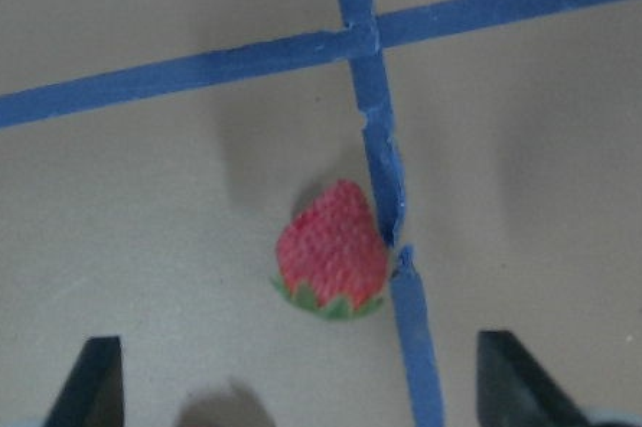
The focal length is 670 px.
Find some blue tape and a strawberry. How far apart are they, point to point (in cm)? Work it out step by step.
Blue tape: pixel (409, 297), depth ≈ 20.2 cm
Strawberry: pixel (332, 254), depth ≈ 19.3 cm
Gap across the image ≈ 2.8 cm
Depth gap = 20.2 − 19.3 = 0.9 cm
Distance = √(gap across the image² + depth gap²) = √(2.8² + 0.9²) = 2.9 cm
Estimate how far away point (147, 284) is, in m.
0.209
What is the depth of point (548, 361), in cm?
19.9
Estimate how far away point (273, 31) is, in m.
0.197
